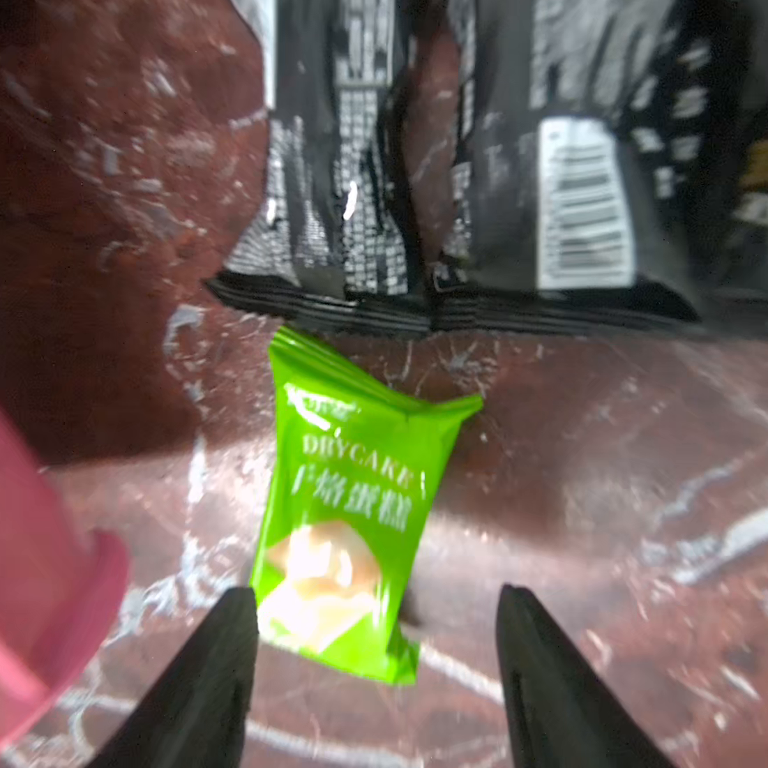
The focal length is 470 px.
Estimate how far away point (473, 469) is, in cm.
12.0
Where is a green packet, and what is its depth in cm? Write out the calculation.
Location: (365, 441)
Endpoints: (307, 655), (375, 379)
Apparent size = √((375 - 307)² + (655 - 379)²) = 284 px
Real size ≈ 6.7 cm
Depth = focal length × real size / apparent size = 470 × 6.7 / 284 = 11.1 cm
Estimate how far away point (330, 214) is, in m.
0.089
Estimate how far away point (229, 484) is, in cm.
13.6
